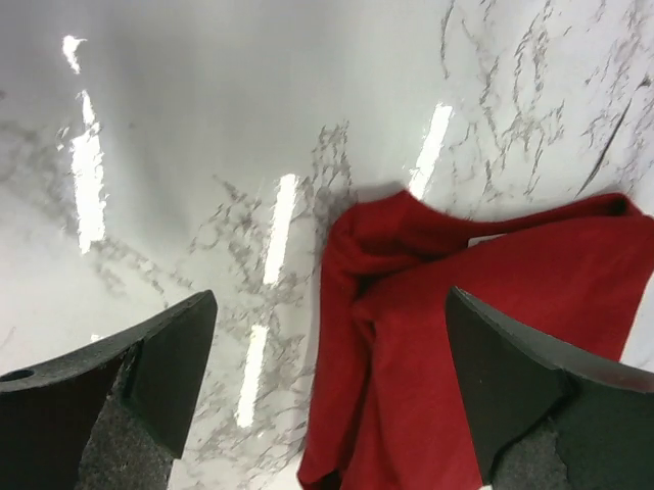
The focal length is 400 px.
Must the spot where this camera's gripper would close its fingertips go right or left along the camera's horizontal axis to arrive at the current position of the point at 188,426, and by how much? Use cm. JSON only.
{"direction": "left", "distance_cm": 4.2}

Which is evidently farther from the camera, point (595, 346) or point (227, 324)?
point (595, 346)

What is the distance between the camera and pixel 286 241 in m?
0.181

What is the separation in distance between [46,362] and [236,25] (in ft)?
0.363

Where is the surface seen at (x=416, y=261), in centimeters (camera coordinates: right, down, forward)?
(4.1, 0.7, 19.6)

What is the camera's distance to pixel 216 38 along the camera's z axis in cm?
12.9

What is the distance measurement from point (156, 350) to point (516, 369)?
0.086m

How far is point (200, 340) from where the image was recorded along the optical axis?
5.13 inches

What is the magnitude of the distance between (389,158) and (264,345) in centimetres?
11.6

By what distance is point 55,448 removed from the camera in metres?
0.064

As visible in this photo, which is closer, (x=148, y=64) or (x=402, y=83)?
(x=148, y=64)

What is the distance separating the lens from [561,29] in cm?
16.4

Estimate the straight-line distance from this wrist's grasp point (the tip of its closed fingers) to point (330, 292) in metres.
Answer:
0.036

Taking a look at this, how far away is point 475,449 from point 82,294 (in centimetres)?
15.9

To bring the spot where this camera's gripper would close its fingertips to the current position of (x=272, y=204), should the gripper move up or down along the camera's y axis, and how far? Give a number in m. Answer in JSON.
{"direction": "up", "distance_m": 0.036}

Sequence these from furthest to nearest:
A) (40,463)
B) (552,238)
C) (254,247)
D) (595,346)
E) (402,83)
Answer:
(595,346), (552,238), (254,247), (402,83), (40,463)

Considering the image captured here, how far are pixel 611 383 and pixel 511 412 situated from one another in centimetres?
3.6

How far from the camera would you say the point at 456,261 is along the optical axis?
191mm

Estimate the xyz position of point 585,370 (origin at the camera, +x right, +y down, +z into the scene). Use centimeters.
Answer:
(4.6, 2.3, 7.2)

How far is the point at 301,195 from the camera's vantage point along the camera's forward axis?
6.72 inches

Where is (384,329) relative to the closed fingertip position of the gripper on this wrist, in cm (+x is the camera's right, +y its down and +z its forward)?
(2.4, 1.7, 2.3)

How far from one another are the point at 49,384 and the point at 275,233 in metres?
0.119

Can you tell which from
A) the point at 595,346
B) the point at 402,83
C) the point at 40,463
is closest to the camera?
the point at 40,463

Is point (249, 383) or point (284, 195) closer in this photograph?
point (284, 195)

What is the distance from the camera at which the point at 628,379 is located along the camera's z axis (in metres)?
0.065

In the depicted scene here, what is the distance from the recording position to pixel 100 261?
159 millimetres

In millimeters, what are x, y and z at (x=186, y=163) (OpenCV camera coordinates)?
(-54, -31, 148)
